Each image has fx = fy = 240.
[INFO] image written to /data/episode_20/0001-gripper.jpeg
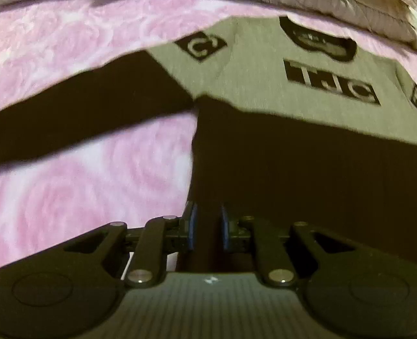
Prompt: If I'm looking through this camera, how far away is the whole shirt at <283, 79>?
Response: 28.1 centimetres

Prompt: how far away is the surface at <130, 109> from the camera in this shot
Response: 24.0 centimetres

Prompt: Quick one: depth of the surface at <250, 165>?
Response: 21.2 centimetres

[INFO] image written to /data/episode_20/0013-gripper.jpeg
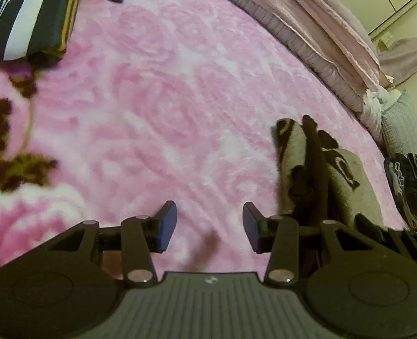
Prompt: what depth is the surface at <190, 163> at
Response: 20.2 centimetres

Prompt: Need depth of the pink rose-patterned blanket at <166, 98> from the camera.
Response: 22.2 centimetres

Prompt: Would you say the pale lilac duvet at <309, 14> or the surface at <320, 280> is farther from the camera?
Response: the pale lilac duvet at <309, 14>

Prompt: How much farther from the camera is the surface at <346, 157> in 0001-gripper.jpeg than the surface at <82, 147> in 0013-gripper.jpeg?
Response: 8.5 centimetres

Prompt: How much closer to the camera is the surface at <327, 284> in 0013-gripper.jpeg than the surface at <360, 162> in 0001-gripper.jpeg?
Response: 17.3 centimetres

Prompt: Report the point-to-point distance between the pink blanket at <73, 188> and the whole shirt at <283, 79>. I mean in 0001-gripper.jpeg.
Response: 27.1 centimetres

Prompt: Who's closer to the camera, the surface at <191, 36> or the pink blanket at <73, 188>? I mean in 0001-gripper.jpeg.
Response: the pink blanket at <73, 188>

